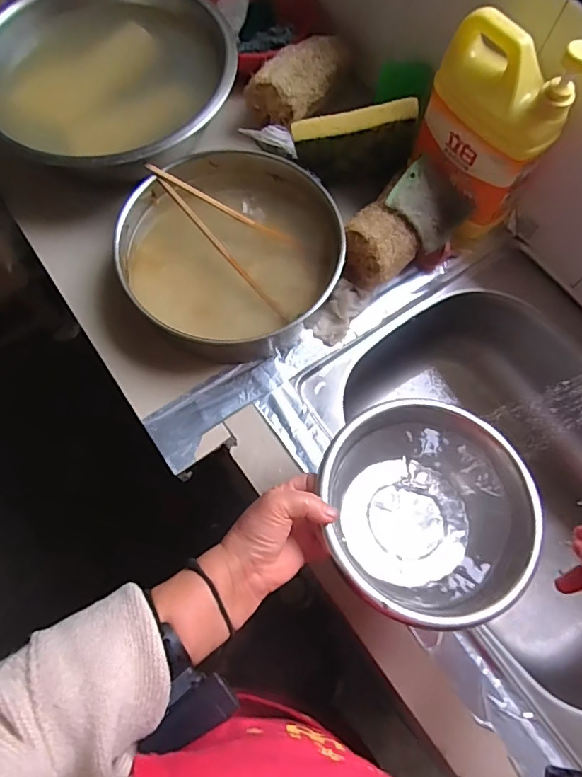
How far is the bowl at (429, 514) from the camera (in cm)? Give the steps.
Endpoints: (429, 399), (429, 629)
Physical size ≈ 21.0 cm
Apparent size = 629 − 399 = 230 px
Focal length ≈ 490 px
Depth = focal length × physical size / apparent size = 490 × 21.0 / 230 = 44.7 cm
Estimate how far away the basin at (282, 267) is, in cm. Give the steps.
Endpoints: (113, 256), (345, 256)
Physical size ≈ 28.5 cm
Apparent size = 345 − 113 = 232 px
Depth = focal length × physical size / apparent size = 490 × 28.5 / 232 = 60.2 cm
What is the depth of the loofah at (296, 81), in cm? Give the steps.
Endpoints: (254, 119), (343, 42)
Physical size ≈ 16.3 cm
Apparent size = √((343 − 254)² + (119 − 42)²) = 118 px
Depth = focal length × physical size / apparent size = 490 × 16.3 / 118 = 67.7 cm
